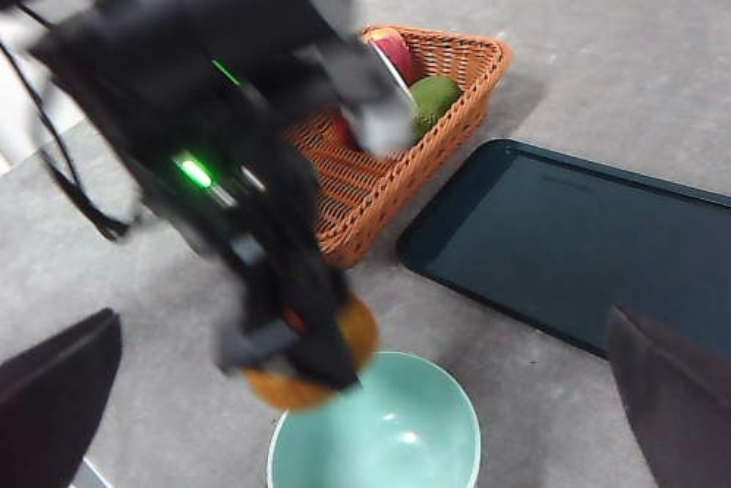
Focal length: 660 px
Estimate the left/right move needed to align the gripper with the plate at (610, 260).
Answer: Right: 179 mm
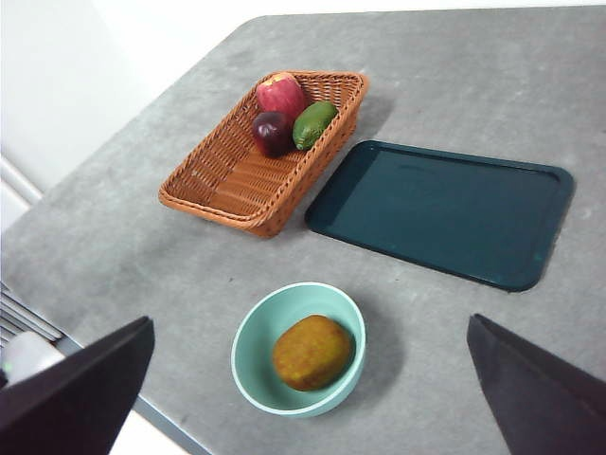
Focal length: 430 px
Estimate the left/right move needed to align the gripper with the dark flat tray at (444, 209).
Answer: Right: 149 mm
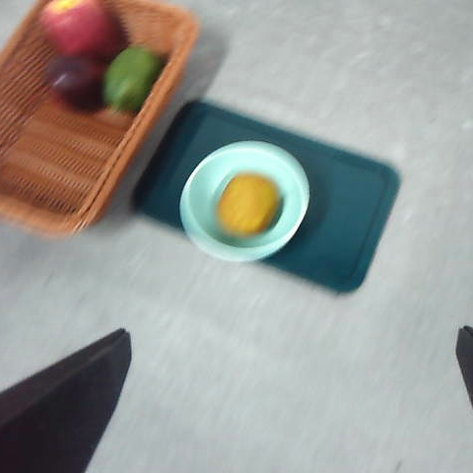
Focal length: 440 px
Estimate the left/right move needed to align the gripper with the dark flat rectangular plate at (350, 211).
Answer: Right: 62 mm
